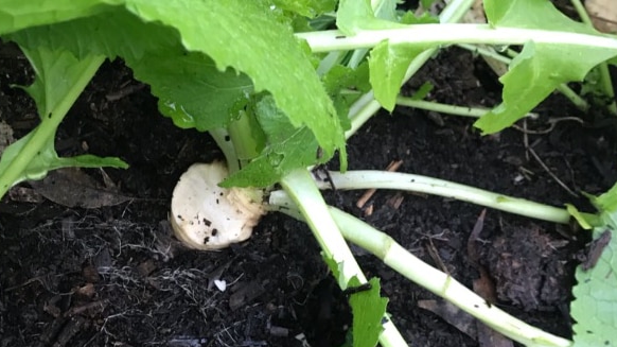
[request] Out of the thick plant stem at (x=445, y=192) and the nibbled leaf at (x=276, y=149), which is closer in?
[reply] the nibbled leaf
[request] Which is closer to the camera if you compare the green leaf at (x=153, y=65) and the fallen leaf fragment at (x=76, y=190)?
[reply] the green leaf
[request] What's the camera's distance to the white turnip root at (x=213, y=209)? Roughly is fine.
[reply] 65 centimetres
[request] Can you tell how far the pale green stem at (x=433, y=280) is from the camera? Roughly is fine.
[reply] 61 centimetres
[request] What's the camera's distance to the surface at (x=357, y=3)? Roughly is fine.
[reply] 56 centimetres
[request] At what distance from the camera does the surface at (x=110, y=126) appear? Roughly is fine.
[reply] 66 centimetres
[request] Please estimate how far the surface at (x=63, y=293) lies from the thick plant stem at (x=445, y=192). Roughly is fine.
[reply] 22 centimetres
